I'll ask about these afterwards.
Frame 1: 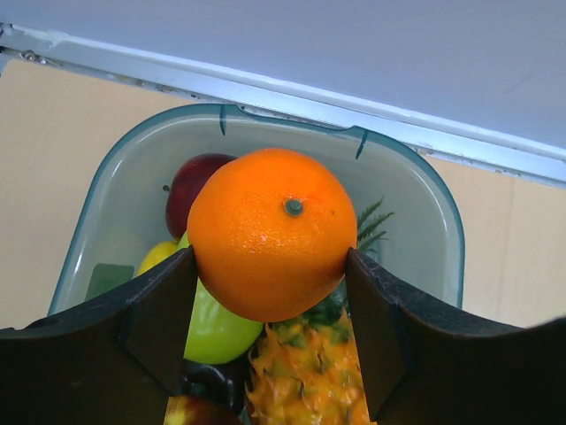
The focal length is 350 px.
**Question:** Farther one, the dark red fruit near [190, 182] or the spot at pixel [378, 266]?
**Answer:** the dark red fruit near [190, 182]

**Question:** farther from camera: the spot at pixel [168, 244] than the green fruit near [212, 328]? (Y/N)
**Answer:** Y

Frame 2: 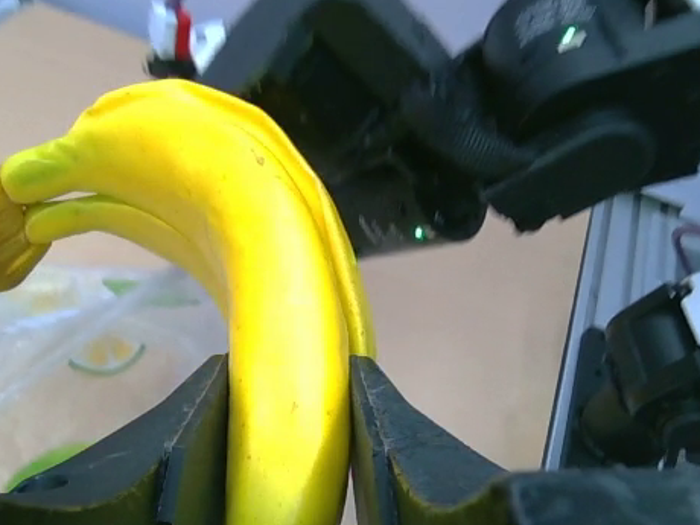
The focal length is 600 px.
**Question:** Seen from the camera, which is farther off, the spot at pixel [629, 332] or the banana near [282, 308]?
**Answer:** the spot at pixel [629, 332]

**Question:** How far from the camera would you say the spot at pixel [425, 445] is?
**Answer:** 0.087m

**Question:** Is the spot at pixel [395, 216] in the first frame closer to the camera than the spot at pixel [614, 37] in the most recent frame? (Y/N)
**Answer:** N

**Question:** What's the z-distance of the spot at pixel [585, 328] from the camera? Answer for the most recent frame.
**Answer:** 0.543m

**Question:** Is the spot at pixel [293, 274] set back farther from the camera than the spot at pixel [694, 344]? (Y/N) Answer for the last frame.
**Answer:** N

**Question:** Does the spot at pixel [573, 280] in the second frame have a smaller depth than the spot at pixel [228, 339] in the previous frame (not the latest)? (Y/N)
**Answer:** N

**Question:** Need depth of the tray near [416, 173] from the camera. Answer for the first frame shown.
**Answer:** 0.235m

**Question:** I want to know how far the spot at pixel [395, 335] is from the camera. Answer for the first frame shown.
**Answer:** 0.083m

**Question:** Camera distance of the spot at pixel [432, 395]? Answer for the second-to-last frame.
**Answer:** 0.065m

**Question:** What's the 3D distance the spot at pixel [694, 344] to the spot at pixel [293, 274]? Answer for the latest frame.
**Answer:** 0.313m

